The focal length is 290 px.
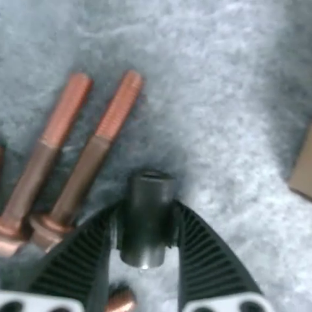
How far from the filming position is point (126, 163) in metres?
0.11

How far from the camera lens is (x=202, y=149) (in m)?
0.11

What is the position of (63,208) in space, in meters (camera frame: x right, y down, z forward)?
(-0.034, 0.019, 0.108)

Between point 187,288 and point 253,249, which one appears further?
point 253,249

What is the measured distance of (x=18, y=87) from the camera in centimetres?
10.9

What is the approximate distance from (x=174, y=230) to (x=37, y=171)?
5.4 centimetres

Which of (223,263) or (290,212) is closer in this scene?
(223,263)

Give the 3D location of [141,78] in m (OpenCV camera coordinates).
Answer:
(-0.005, -0.028, 0.105)

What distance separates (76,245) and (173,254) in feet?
0.15

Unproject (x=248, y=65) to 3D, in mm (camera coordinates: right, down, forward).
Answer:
(33, -32, 104)

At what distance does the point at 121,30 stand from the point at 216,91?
0.04 meters

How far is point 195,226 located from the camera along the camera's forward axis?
0.332ft

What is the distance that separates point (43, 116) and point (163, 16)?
2.23 inches

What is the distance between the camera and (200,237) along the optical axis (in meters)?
0.10

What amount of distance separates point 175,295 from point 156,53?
97mm

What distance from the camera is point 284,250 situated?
11.6 centimetres

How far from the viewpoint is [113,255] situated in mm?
120

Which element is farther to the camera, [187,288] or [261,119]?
[261,119]

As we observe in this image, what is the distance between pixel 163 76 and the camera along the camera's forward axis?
106 millimetres

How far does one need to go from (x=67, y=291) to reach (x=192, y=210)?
0.183ft

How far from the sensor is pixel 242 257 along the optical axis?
0.386 ft
